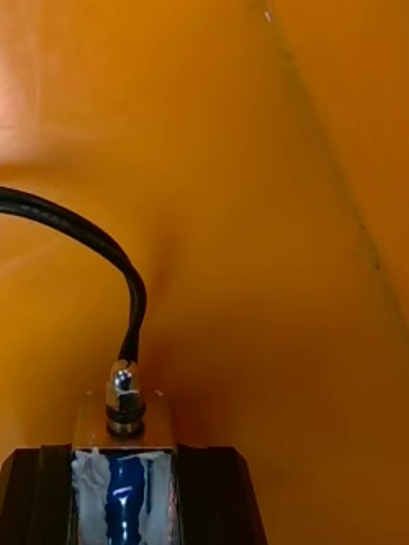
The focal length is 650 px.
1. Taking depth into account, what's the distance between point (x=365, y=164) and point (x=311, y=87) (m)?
0.015 metres
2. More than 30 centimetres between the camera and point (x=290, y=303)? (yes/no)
no
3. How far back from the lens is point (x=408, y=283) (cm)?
Looks like 10.8 centimetres.
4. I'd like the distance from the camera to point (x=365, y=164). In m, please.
About 0.098 metres.
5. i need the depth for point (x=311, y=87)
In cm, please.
Maybe 10.1 centimetres.
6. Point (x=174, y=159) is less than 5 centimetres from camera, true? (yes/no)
no
